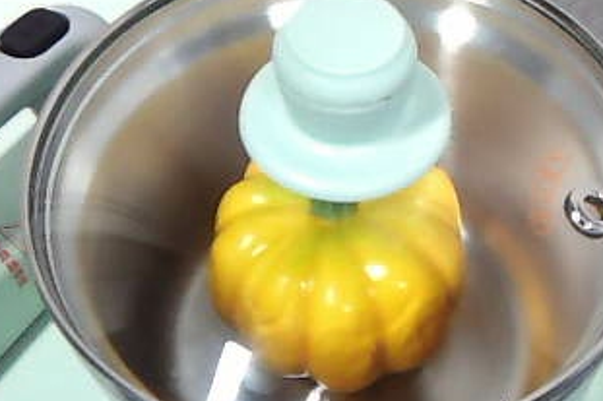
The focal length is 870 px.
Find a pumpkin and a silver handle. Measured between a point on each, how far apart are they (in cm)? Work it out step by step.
Pumpkin: at (340, 293), depth ≈ 24.8 cm
Silver handle: at (8, 76), depth ≈ 25.8 cm
Difference across the image ≈ 11.6 cm
Depth difference = 25.8 - 24.8 = 1.0 cm
Straight-line distance = √(difference across the image² + depth difference²) = √(11.6² + 1.0²) = 11.6 cm
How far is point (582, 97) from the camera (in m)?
0.238
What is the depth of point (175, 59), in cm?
25.2
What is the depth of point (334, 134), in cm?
19.0
